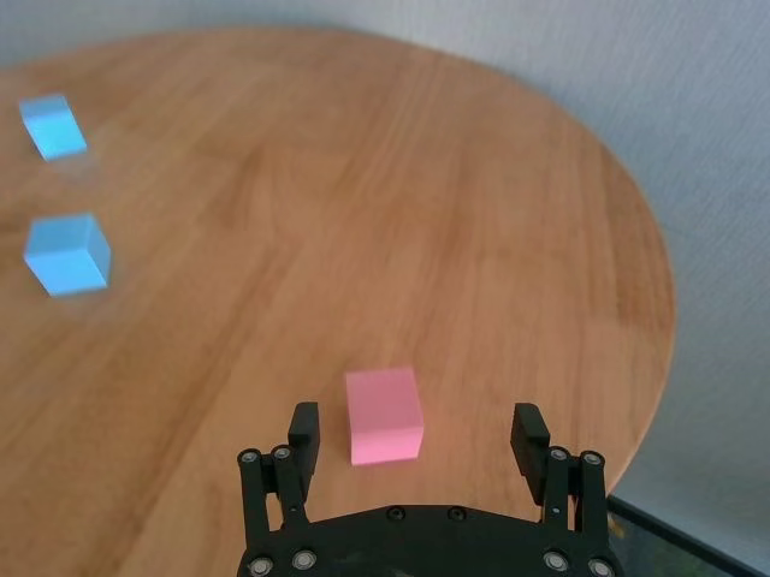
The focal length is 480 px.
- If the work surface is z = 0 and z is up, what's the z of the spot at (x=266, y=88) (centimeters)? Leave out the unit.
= 0.0
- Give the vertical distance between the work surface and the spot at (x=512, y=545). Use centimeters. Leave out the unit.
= 10.5
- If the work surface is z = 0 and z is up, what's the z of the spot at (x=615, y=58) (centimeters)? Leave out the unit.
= 3.5
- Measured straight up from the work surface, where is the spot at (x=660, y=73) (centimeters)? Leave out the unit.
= 3.2
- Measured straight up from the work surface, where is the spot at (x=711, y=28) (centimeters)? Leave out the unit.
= 7.5
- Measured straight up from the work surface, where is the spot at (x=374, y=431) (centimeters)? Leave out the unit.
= 3.0
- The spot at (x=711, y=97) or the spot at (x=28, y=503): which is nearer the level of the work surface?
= spot at (x=28, y=503)
